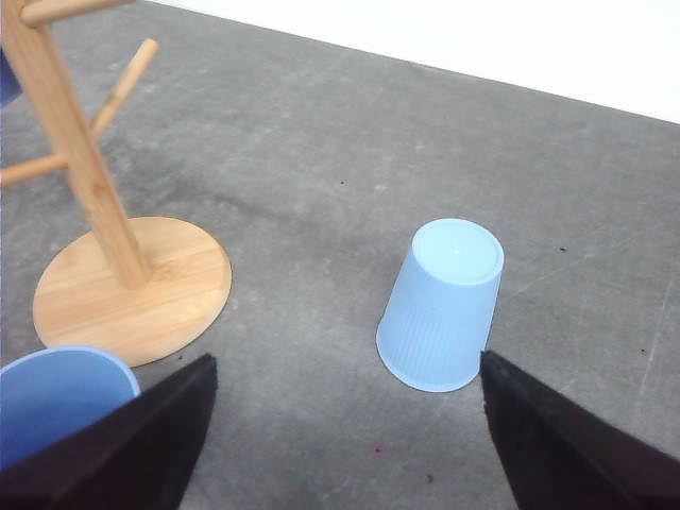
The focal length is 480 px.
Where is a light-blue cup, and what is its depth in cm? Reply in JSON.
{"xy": [436, 324], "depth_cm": 30.3}
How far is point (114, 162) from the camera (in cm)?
50.7
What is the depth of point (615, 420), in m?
0.341
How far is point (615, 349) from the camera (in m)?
0.380
